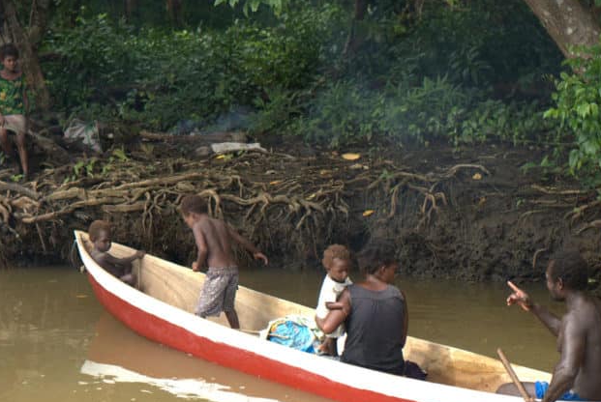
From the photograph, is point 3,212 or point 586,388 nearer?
point 586,388

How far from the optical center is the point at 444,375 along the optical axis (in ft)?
23.0

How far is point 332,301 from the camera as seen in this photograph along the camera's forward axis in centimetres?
693

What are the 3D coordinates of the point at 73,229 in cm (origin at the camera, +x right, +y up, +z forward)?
(-241, -30, 1143)

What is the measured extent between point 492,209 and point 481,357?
14.3 feet

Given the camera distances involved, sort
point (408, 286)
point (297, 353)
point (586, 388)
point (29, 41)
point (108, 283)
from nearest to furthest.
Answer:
point (586, 388), point (297, 353), point (108, 283), point (408, 286), point (29, 41)

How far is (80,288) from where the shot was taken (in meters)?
10.8

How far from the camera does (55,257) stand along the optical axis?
11869 millimetres

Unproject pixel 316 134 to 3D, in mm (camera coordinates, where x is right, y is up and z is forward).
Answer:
(190, 775, 12811)

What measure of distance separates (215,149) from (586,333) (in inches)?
292

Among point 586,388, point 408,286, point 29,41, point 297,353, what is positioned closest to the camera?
point 586,388

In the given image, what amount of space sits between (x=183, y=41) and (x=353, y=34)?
9.68 feet

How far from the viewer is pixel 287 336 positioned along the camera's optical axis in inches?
305

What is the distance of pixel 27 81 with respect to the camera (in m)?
12.9

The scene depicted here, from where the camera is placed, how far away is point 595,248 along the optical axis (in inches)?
398

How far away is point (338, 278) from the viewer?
7056mm

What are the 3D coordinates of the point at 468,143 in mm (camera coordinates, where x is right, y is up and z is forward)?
(1829, 624, 12006)

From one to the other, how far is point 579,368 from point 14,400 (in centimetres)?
358

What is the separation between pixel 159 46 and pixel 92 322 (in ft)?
22.3

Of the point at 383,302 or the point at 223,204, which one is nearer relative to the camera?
the point at 383,302

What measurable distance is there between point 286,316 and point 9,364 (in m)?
2.07

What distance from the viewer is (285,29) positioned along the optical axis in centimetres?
1519

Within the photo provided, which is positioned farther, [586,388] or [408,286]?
[408,286]
